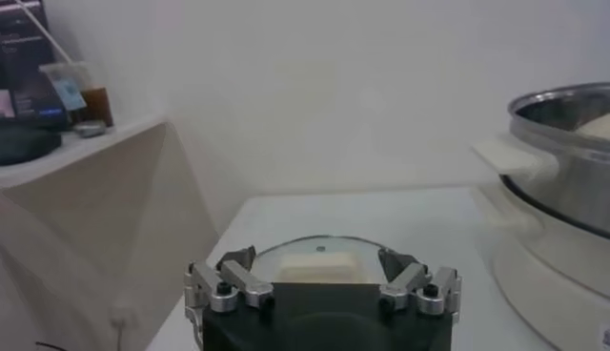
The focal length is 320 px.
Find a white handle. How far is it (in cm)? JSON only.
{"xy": [516, 158], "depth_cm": 26.8}
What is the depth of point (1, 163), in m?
0.429
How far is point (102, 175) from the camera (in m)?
0.780
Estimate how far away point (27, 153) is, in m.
0.438
